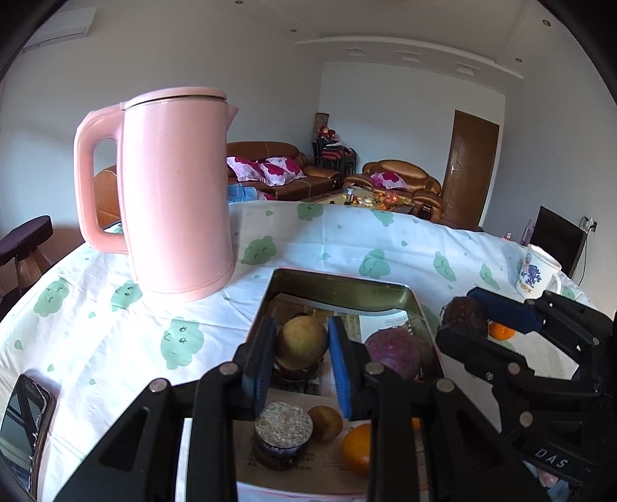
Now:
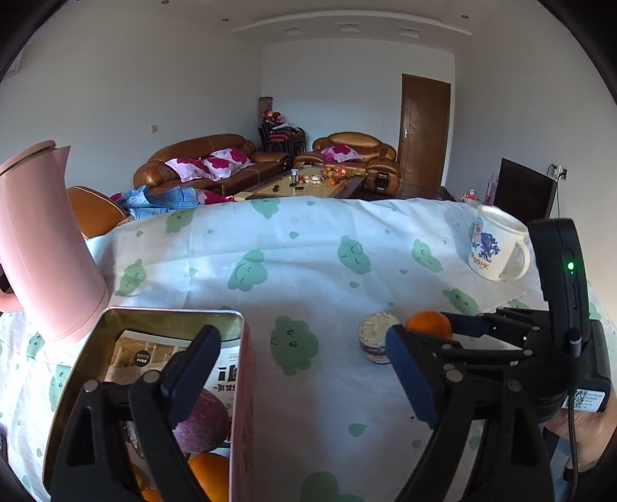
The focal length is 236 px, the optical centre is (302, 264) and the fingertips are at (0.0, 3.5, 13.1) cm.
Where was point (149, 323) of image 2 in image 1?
[313, 288]
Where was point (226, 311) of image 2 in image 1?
[398, 284]
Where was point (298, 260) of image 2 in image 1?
[407, 263]
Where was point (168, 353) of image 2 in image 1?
[330, 316]
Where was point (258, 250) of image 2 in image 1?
[380, 250]
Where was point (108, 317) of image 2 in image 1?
[277, 277]
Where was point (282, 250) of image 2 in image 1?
[396, 253]
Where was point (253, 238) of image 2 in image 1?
[374, 239]
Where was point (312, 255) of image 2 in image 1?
[417, 262]
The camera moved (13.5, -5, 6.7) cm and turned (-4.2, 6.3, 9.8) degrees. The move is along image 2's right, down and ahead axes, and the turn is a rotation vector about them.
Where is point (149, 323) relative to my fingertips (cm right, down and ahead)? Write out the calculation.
Same point in image 1: (313, 288)
Lens distortion: too large to triangulate
Depth ≈ 18.5 cm
Right of the camera ≈ -14.5 cm
Down from the camera ≈ 5.6 cm
Offset = (right, down, depth) - fingertips = (-14.5, 5.6, 18.5) - (0.0, 3.5, 13.1) = (-14.5, 2.1, 5.4) cm
Between the fingers? no
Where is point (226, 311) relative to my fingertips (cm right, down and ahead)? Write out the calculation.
Same point in image 1: (398, 284)
Lens distortion: too large to triangulate
Depth ≈ 17.8 cm
Right of the camera ≈ -6.0 cm
Down from the camera ≈ 3.7 cm
Offset = (right, down, depth) - fingertips = (-6.0, 3.7, 17.8) - (0.0, 3.5, 13.1) = (-6.0, 0.2, 4.7) cm
Between the fingers? no
